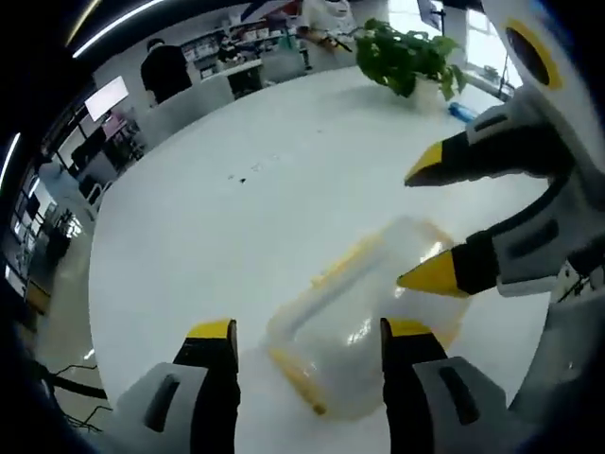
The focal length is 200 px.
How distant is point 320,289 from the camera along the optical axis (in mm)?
222

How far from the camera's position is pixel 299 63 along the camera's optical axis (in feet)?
5.77

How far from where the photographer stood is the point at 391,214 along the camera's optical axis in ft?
0.89

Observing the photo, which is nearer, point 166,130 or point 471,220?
point 471,220

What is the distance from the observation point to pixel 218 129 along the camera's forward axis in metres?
0.55

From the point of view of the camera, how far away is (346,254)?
0.801ft

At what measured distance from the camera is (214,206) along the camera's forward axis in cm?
32.7

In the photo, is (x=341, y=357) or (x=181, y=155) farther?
(x=181, y=155)

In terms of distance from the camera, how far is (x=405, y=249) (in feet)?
0.78

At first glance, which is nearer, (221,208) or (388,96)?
(221,208)

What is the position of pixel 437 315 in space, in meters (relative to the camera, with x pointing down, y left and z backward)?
(0.104, -0.150, -0.180)

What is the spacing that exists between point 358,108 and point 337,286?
512mm

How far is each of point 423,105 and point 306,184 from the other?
0.47 m

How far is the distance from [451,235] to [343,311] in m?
0.19

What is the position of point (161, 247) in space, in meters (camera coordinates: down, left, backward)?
(0.038, 0.266, -0.290)

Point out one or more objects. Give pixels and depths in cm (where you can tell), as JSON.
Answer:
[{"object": "green potted plant", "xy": [411, 57]}, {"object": "round white desk", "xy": [236, 218], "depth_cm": 30.3}, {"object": "yellow latch strip", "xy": [293, 378], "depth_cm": 16.4}]

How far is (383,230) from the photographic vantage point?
0.26 metres

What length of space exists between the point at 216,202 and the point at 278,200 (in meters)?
0.12
